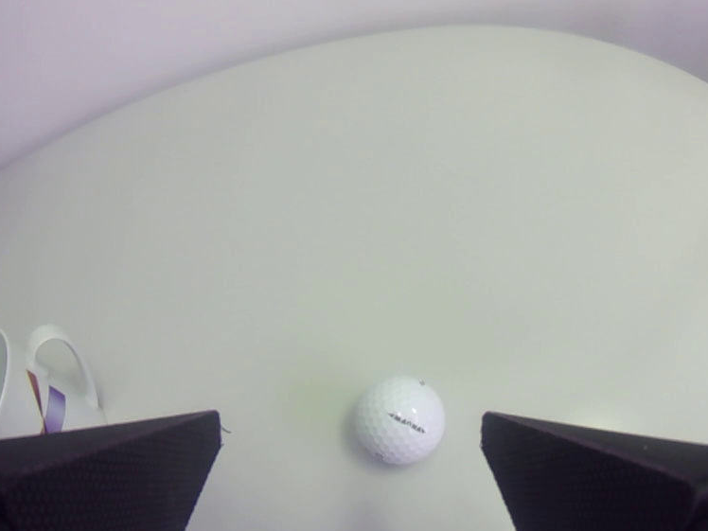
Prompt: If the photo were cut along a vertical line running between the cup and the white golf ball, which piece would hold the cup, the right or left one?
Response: left

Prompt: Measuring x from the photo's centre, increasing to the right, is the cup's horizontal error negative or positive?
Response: negative

